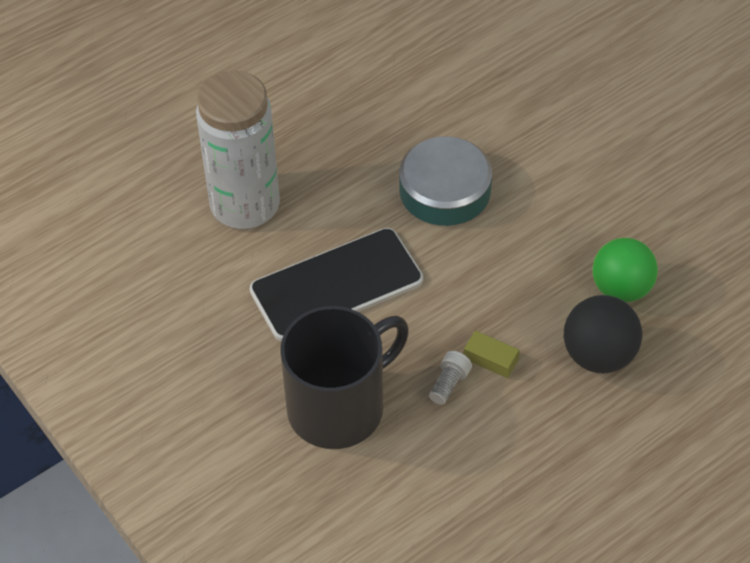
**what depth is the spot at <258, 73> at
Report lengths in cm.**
168

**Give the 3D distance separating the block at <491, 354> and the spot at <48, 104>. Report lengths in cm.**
52

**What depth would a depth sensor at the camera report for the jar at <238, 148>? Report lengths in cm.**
147

